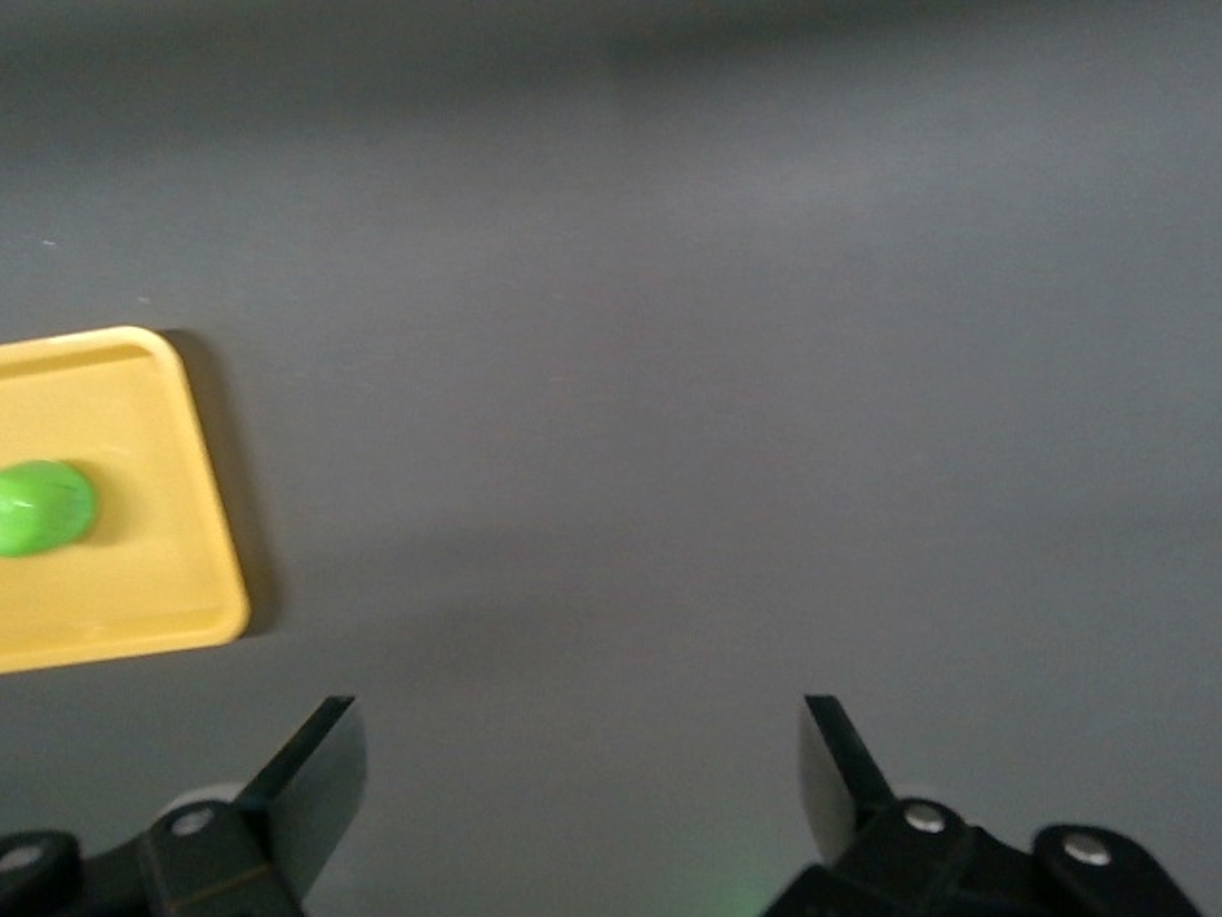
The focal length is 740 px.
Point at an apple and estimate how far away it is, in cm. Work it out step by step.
Position in the image: (42, 505)
Endpoints: (48, 461), (48, 551)
Size in the image = 551 - 461 = 90 px
Physical size ≈ 7.2 cm
Depth = focal length * physical size / size in the image = 740 * 7.2 / 90 = 59.2 cm
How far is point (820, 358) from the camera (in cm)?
56.7
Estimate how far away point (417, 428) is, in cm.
59.0
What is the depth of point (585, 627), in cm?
62.2
